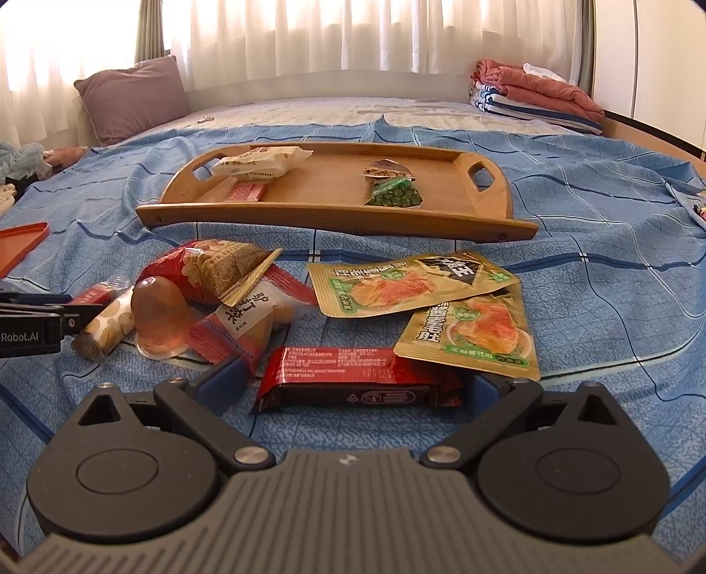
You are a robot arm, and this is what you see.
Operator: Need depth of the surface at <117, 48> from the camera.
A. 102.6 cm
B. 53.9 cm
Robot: A
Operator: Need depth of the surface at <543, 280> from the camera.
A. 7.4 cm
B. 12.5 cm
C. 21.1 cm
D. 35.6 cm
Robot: C
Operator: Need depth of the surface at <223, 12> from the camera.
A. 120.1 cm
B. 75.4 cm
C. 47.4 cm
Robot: A
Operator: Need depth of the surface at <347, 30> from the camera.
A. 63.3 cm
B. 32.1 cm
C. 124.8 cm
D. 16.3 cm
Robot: C
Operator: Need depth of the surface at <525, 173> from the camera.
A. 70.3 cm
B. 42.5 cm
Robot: B
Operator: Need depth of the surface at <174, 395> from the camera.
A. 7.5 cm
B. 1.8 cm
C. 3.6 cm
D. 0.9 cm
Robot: A
